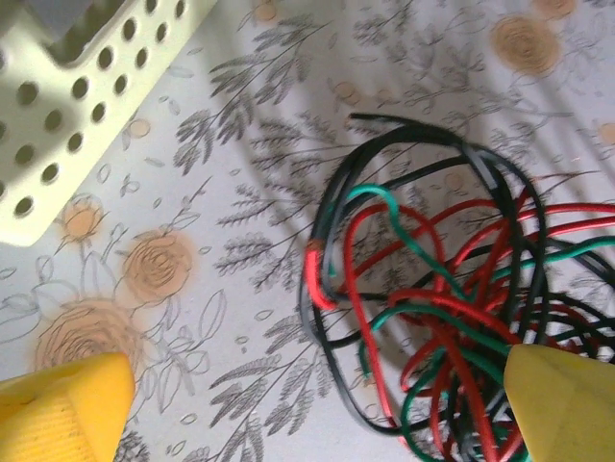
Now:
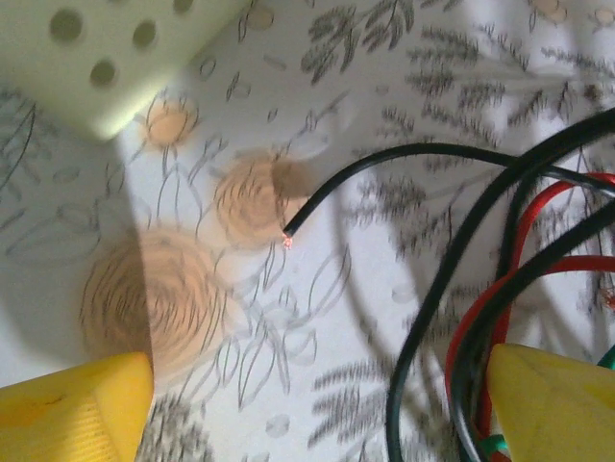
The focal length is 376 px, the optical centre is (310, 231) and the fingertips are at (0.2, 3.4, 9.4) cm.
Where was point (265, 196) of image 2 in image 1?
[160, 264]
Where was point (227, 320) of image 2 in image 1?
[145, 357]
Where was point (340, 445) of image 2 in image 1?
[231, 421]
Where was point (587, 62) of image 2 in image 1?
[376, 130]
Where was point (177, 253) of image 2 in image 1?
[101, 316]
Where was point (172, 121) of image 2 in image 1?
[83, 218]
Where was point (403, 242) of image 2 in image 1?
[259, 279]
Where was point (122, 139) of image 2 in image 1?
[46, 238]
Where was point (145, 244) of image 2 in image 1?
[76, 314]
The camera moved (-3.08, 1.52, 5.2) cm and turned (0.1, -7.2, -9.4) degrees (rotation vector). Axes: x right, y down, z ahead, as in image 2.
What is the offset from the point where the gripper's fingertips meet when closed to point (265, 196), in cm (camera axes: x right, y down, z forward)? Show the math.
Same point in image 1: (160, 264)
Lens distortion: small
Without the rotation = (160, 264) rotated by (-0.1, 7.2, 9.4) degrees = (209, 243)
Shift in x = 209 - 265 = -56 px
Pixels from centre = 209 - 310 = -101 px
Depth = (focal length * move right - pixels from centre * move ahead) / shift = (376 * (-3.08) - (-101) * 5.2) / (-56) = (-1158.08 - (-525.2)) / (-56) = -632.88 / (-56) = 11.3 cm
Right of the camera = (x - centre x) * depth / focal length = (265 - 310) * 11.3 / 376 = -1.4 cm
Down from the camera = (y - centre y) * depth / focal length = (196 - 231) * 11.3 / 376 = -1.1 cm
From the fingertips = (right, down, depth) - fingertips = (-1.4, -1.1, 11.3) - (0.2, 3.4, 9.4) = (-1.6, -4.5, 1.9) cm
Is that point where the fingertips would close? no
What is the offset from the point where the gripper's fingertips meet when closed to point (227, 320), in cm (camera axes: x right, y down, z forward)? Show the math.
Same point in image 1: (145, 357)
Lens distortion: small
Without the rotation = (145, 357) rotated by (-0.1, 7.2, 9.4) degrees = (181, 328)
Shift in x = 181 - 227 = -46 px
Pixels from centre = 181 - 310 = -129 px
Depth = (focal length * move right - pixels from centre * move ahead) / shift = (376 * (-3.08) - (-129) * 5.2) / (-46) = (-1158.08 - (-670.8)) / (-46) = -487.28 / (-46) = 10.6 cm
Right of the camera = (x - centre x) * depth / focal length = (227 - 310) * 10.6 / 376 = -2.3 cm
Down from the camera = (y - centre y) * depth / focal length = (320 - 231) * 10.6 / 376 = 2.5 cm
From the fingertips = (right, down, depth) - fingertips = (-2.3, 2.5, 10.6) - (0.2, 3.4, 9.4) = (-2.5, -0.9, 1.2) cm
Is that point where the fingertips would close? maybe
